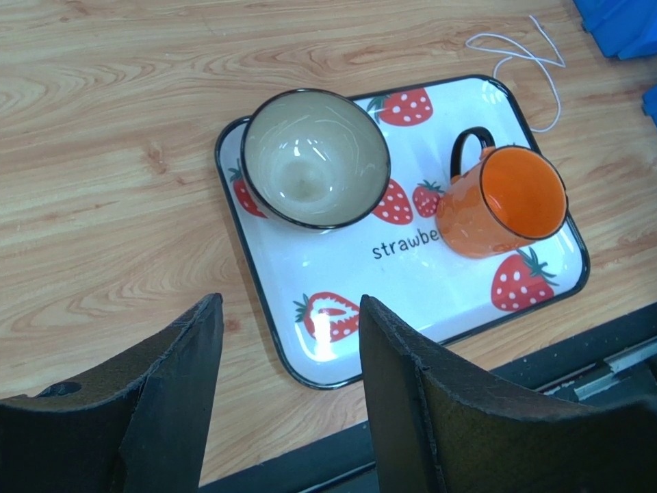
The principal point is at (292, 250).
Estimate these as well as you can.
Prompt: What is the camera-relative position of the orange mug, in inches, with the axes x right, y down, z forward?
Response: (6.3, -1.3, 15.5)

